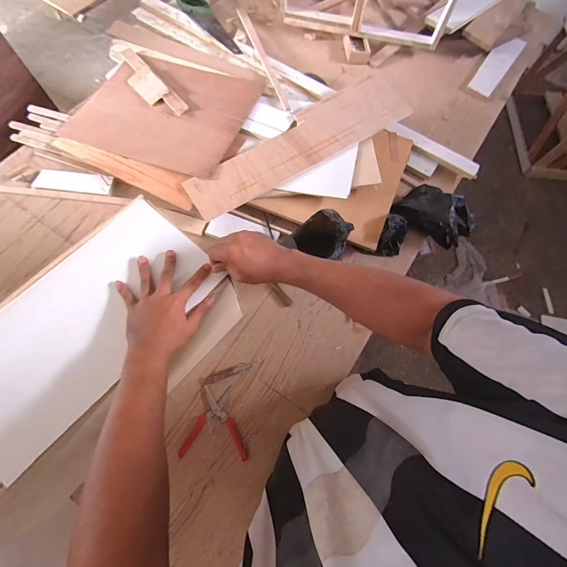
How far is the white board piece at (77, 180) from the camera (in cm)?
88.9
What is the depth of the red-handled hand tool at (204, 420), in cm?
69.8
